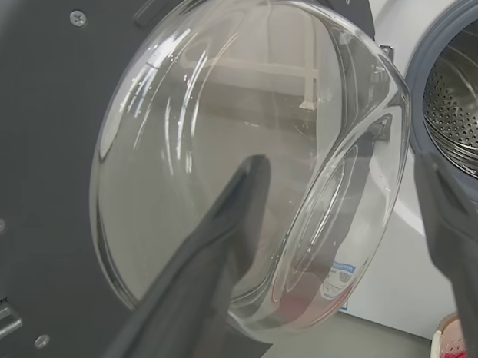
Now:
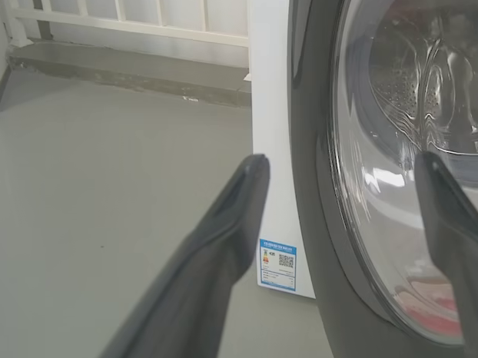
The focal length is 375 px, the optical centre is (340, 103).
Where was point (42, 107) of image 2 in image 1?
hidden
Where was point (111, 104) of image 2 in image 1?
hidden
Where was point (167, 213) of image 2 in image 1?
hidden
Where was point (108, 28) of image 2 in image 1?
hidden
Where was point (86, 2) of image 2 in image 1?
hidden
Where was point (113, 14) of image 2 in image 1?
hidden
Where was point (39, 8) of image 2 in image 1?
hidden
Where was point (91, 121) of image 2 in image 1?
hidden
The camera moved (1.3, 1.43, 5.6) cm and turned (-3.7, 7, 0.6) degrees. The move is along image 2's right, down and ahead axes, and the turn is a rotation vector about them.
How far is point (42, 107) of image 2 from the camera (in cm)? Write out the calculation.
Match in image 1: hidden, so can't triangulate
Depth ≈ 123.7 cm
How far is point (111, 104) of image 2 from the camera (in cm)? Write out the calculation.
Match in image 1: hidden, so can't triangulate
Depth ≈ 128.5 cm
